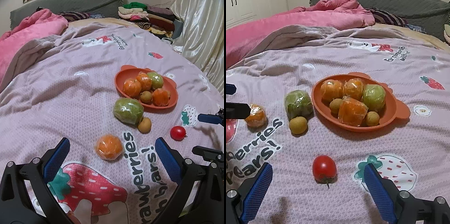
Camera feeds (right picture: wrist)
**Could you tell me whether the wrapped green fruit near x=298, y=102 would fit into a gap 20mm wide?**
No.

**What would you say the width of the red tomato near x=324, y=169 is? Roughly is fine.**
~29mm.

**How wide is the small yellow-brown fruit near x=298, y=125, for grasping purposes? Roughly is fine.**
~26mm.

